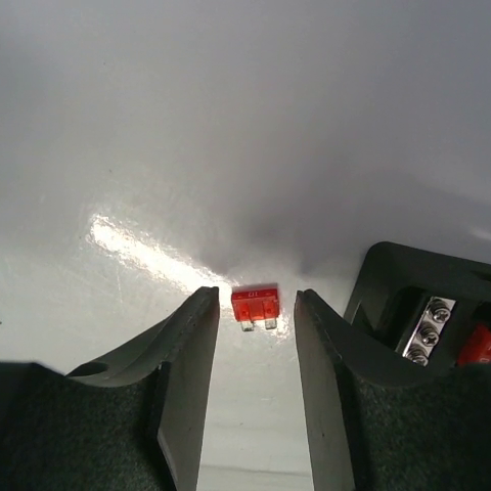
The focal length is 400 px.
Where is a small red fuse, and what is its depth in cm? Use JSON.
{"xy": [255, 306], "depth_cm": 16.4}
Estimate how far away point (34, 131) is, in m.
0.14
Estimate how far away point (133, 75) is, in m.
0.13
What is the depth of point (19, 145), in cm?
14.0
